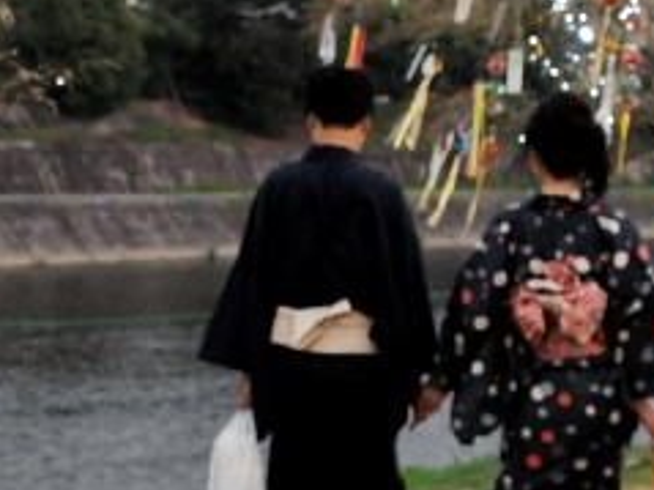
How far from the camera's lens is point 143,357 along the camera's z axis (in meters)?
21.4

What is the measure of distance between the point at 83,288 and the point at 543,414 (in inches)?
1032

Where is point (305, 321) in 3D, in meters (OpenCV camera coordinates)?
(-0.06, 0.20, 5.93)

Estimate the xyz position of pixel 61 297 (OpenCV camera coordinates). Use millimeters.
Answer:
(-3452, 682, 29881)

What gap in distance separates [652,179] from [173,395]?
1159 inches

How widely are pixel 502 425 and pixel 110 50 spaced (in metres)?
39.6

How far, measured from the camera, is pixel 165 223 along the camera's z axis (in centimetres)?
3995

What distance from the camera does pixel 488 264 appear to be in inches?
228

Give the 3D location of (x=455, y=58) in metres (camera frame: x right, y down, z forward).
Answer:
(1.69, -2.46, 30.61)

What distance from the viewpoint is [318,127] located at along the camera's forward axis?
6159 mm

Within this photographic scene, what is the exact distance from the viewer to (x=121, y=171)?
44.2m

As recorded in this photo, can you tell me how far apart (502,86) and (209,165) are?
29.0 meters

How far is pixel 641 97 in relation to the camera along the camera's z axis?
2027 cm

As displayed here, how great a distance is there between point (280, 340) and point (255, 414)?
21cm

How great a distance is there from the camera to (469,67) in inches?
1249

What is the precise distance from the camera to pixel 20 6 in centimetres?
4332

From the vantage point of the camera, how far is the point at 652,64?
25.5m

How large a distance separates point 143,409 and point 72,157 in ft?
85.9
